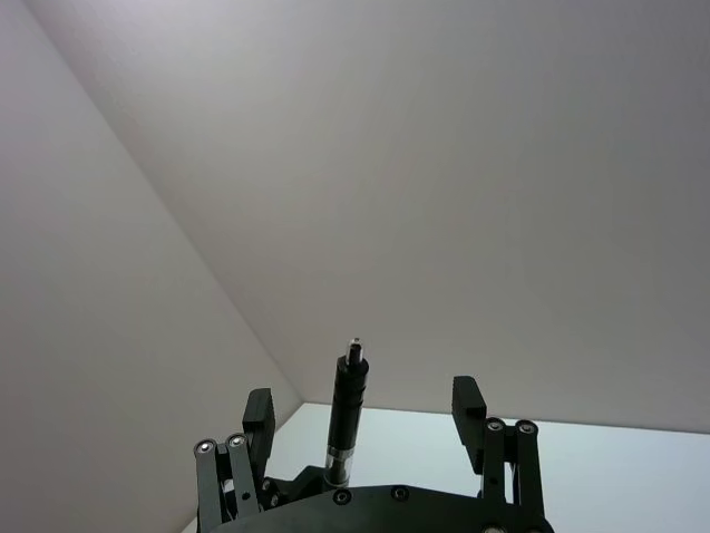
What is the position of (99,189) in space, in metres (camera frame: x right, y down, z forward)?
(-0.462, -0.140, 0.786)

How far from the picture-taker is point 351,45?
439 mm

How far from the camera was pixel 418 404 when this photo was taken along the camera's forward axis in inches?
28.58

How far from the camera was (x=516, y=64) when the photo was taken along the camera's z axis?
0.357 meters

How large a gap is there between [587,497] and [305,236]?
1.549 feet

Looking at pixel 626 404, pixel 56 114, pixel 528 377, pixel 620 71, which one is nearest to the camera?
pixel 620 71

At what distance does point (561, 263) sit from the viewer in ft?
1.414

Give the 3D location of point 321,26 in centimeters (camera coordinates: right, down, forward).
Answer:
(-3.4, -24.6, 44.7)

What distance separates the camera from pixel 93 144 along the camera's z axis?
79.1 cm

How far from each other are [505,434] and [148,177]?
2.944 ft

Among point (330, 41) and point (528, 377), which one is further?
point (528, 377)

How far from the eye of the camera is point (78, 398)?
2.336ft

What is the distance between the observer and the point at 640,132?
0.330 meters

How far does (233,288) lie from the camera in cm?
91.9

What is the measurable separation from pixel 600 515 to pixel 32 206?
2.928ft

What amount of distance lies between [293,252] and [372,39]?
361 mm

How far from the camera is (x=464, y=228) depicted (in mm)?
479

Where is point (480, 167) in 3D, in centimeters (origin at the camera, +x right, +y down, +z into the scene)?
(12.3, -9.6, 42.8)

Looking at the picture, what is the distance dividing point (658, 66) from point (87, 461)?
88.7 centimetres

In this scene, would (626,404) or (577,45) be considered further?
(626,404)

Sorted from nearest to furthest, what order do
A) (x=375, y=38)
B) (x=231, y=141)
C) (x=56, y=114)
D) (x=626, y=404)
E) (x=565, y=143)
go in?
(x=565, y=143) < (x=375, y=38) < (x=626, y=404) < (x=231, y=141) < (x=56, y=114)

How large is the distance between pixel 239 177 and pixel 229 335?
0.367m

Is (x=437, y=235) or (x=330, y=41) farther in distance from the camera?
(x=437, y=235)
